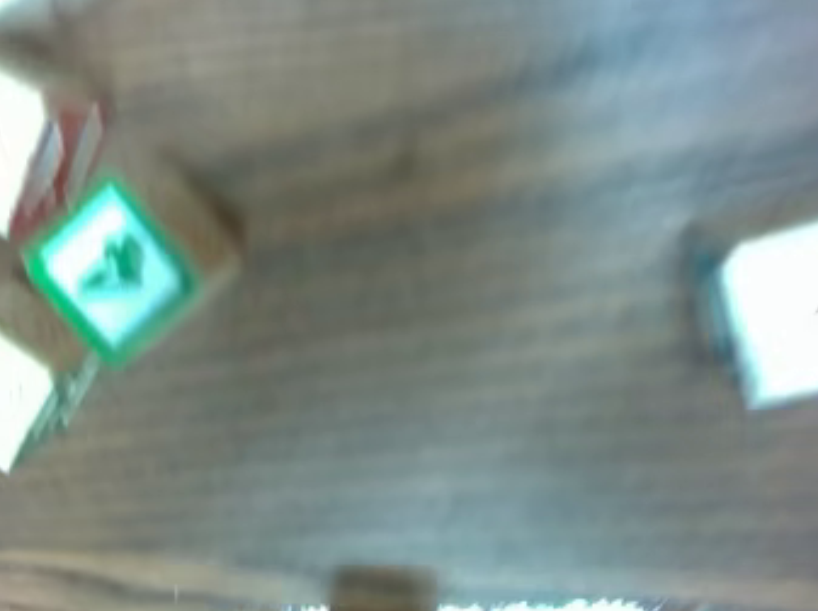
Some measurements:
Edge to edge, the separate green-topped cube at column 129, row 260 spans 3.9 cm.
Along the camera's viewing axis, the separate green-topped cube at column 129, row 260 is 15.9 cm out.
